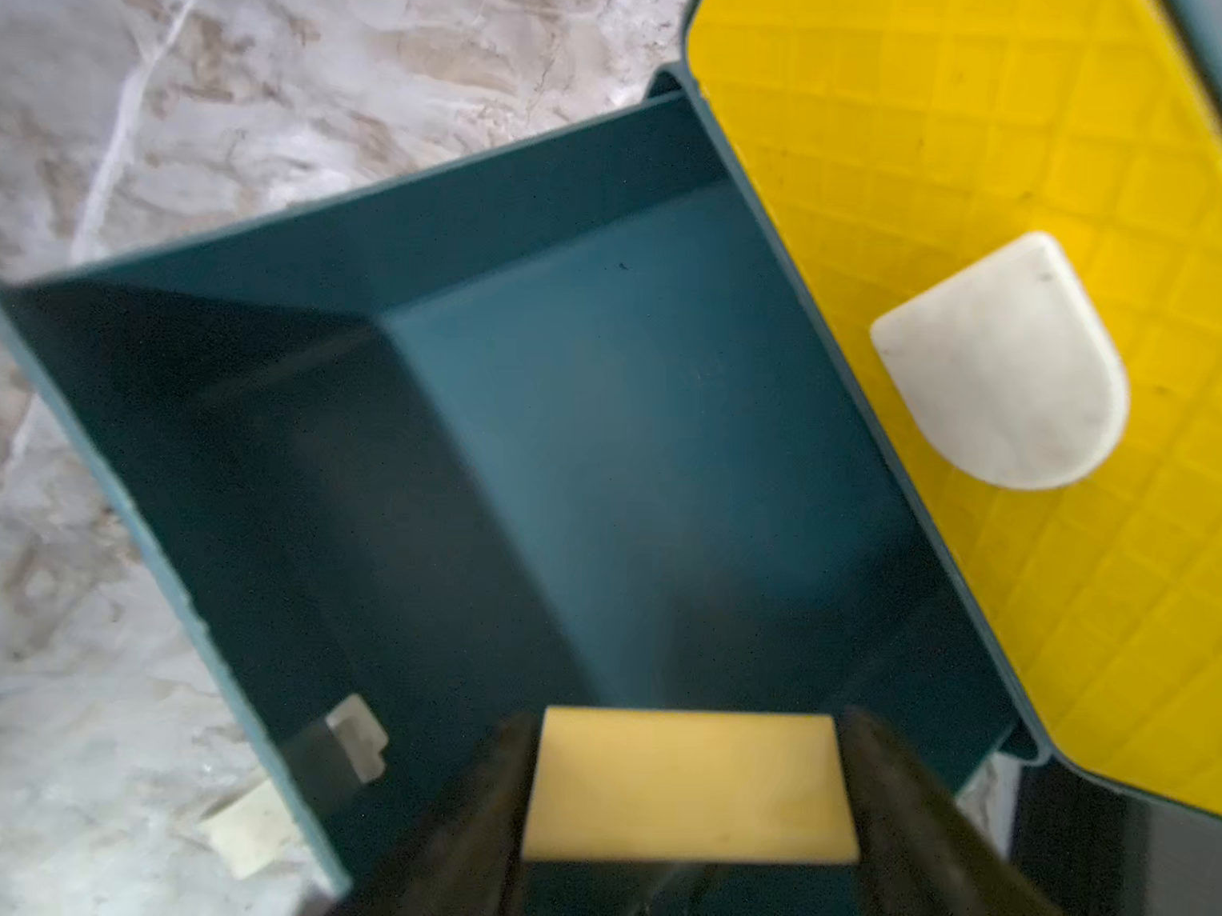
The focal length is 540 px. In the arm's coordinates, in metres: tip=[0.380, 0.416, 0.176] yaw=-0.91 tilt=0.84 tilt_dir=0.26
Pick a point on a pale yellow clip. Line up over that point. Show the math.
Pale yellow clip: at (688, 788)
Where the gripper would land: (695, 740)
Offset right in the image ≈ -0.008 m
Offset up in the image ≈ -0.002 m
Image right, in the arm's axes = (cos(yaw), sin(yaw)) = (cos(-0.91), sin(-0.91)) = (0.614, -0.790)
Image up, in the arm's axes = (-sin(yaw), cos(yaw)) = (0.790, 0.614)
Move = offset right × image right + offset up × image up = -0.008 × (0.614, -0.790) + (-0.002) × (0.790, 0.614) = (-0.006, 0.005) m
New position = tip + move = (0.380, 0.416) + (-0.006, 0.005) = (0.374, 0.421) m
Distance to move = √((-0.006)² + 0.005²) = 0.008 m
Lined up already (within 0.02 m)? 0.008 < 0.02, so yes
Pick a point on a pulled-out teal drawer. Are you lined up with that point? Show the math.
Pulled-out teal drawer: at (566, 422)
Where the gripper would land: (695, 740)
Offset right in the image ≈ -0.014 m
Offset up in the image ≈ 0.073 m
Image right, in the arm's axes = (cos(yaw), sin(yaw)) = (cos(-0.91), sin(-0.91)) = (0.614, -0.790)
Image up, in the arm's axes = (-sin(yaw), cos(yaw)) = (0.790, 0.614)
Move = offset right × image right + offset up × image up = -0.014 × (0.614, -0.790) + 0.073 × (0.790, 0.614) = (0.049, 0.056) m
New position = tip + move = (0.380, 0.416) + (0.049, 0.056) = (0.429, 0.472) m
Distance to move = √(0.049² + 0.056²) = 0.074 m
Lined up (within 0.02 m)? 0.074 ≥ 0.02, so no
